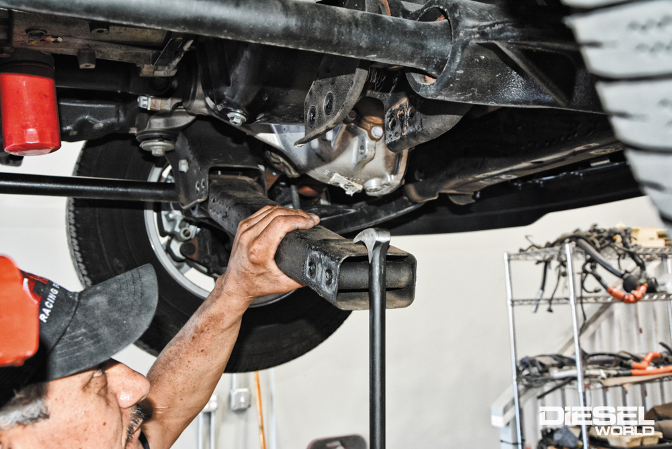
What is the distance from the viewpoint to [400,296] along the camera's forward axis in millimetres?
703

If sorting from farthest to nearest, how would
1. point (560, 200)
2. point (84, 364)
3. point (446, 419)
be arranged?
point (446, 419)
point (560, 200)
point (84, 364)

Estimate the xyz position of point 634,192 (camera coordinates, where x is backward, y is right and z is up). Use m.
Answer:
(-1.23, 0.71, 0.07)

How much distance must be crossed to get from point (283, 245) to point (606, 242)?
298 centimetres

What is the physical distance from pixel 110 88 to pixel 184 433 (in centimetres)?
288

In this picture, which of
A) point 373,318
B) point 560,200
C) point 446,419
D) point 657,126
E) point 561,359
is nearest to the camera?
point 657,126

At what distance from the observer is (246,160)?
4.06 feet

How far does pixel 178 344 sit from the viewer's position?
1.17 m

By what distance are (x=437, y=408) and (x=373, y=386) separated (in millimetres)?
4252

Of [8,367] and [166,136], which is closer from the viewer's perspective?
[8,367]

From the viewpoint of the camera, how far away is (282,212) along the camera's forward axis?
866mm

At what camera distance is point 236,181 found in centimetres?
119

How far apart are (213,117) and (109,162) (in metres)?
0.36

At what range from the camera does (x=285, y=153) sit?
1.23m

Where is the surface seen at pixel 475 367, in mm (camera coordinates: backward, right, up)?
(-4758, 1275, -1309)

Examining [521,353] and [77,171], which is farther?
[521,353]

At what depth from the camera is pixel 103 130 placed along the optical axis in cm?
117

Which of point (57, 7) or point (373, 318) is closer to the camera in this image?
point (57, 7)

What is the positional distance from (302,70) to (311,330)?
34.4 inches

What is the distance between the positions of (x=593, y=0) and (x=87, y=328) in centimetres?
84

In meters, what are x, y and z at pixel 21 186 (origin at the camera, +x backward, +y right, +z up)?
(-1.17, -0.71, 0.08)

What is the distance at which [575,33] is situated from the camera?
14.5 inches

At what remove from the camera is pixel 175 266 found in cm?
152
